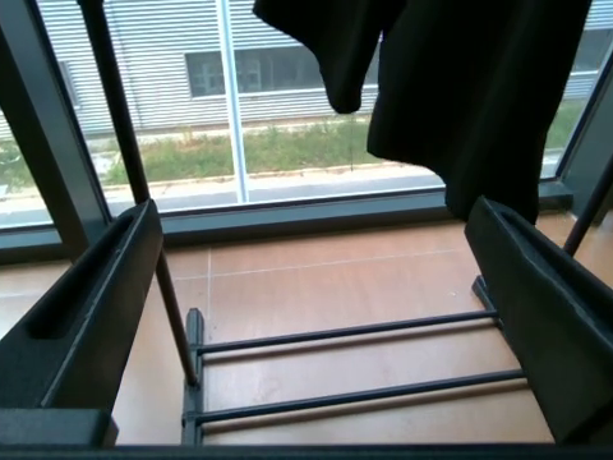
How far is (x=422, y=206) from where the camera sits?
5.485ft

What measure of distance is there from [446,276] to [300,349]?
0.63 metres

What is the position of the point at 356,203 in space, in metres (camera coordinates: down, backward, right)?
(-0.103, -1.659, 0.196)

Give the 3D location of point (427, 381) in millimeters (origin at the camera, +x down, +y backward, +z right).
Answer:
(461, -1273, 364)

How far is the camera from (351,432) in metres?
1.14

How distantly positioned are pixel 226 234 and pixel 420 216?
0.79m

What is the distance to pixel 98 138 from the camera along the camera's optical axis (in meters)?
1.32

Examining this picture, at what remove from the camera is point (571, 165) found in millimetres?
1628

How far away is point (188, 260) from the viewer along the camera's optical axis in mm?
1602

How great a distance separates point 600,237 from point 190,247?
1554 mm

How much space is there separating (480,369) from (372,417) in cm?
38.6

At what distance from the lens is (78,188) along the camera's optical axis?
3.990 feet

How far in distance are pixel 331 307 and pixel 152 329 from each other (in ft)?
2.02

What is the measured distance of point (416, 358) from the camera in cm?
132.2

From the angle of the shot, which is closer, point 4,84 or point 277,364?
point 4,84

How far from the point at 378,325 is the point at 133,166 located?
3.293ft

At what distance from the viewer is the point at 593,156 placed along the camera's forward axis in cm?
150.3

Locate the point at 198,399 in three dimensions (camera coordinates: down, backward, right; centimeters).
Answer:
(48.0, -115.4, -30.8)

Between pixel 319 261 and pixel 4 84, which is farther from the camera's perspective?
pixel 319 261

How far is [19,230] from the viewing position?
4.811 feet

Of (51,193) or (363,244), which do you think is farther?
(363,244)
